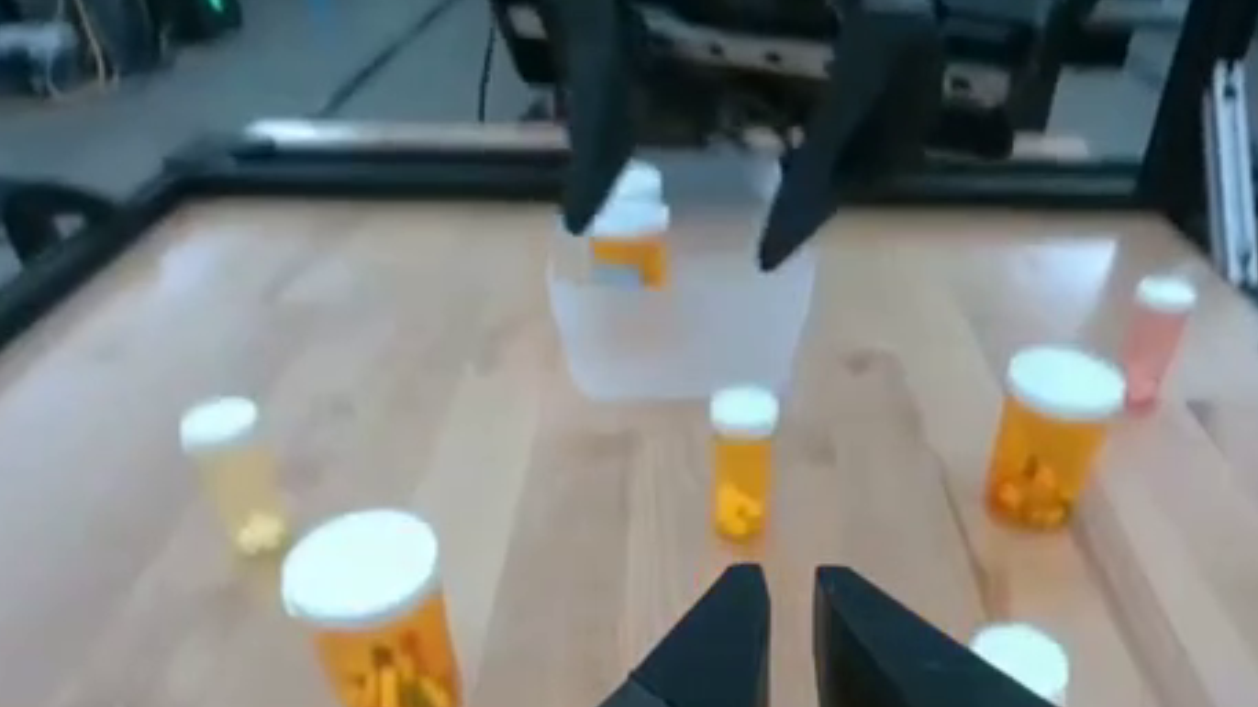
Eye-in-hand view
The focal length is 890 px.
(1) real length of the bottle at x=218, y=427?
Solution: ~6.5 centimetres
